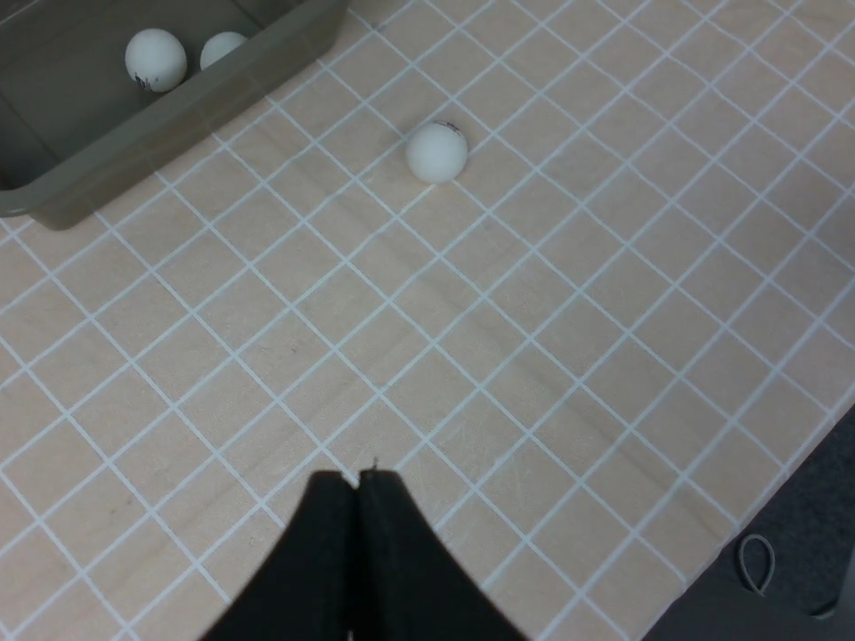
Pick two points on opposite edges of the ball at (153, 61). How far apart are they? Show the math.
True span ≈ 3.8 cm
Endpoints: (135, 81), (176, 39)
Apparent span = √((176 − 135)² + (81 − 39)²) = 59 px
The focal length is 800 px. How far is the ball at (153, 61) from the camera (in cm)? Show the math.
Distance = focal length × true span ÷ apparent span = 800 × 3.8 ÷ 59 = 51.5 cm
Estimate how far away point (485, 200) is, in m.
0.536
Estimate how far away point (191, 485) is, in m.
0.462
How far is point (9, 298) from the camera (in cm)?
50.0
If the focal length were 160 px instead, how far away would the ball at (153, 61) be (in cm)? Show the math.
Distance = focal length × true span ÷ apparent span = 160 × 3.8 ÷ 59 = 10.3 cm
